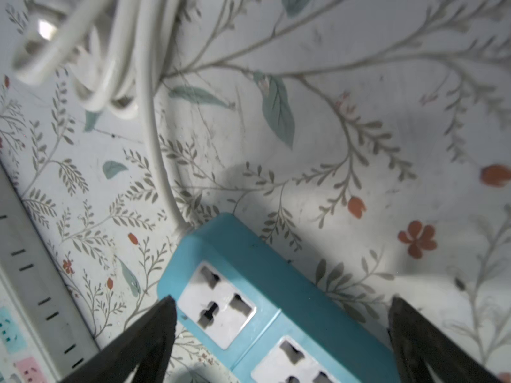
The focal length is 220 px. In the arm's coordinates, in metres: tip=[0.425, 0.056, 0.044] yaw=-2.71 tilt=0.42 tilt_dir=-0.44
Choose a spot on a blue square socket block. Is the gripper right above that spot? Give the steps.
Blue square socket block: at (295, 313)
Where the gripper would land: (282, 303)
Offset right in the image ≈ 0.006 m
Offset up in the image ≈ -0.005 m
Image right, in the arm's axes = (cos(yaw), sin(yaw)) = (cos(-2.71), sin(-2.71)) = (-0.908, -0.418)
Image up, in the arm's axes = (-sin(yaw), cos(yaw)) = (0.418, -0.908)
Move = offset right × image right + offset up × image up = 0.006 × (-0.908, -0.418) + (-0.005) × (0.418, -0.908) = (-0.008, 0.002) m
Goal = tip + move = (0.425, 0.056) + (-0.008, 0.002) = (0.417, 0.058) m
Distance to move = √((-0.008)² + 0.002²) = 0.008 m
Lined up (within 0.02 m)? 0.008 < 0.02, so yes
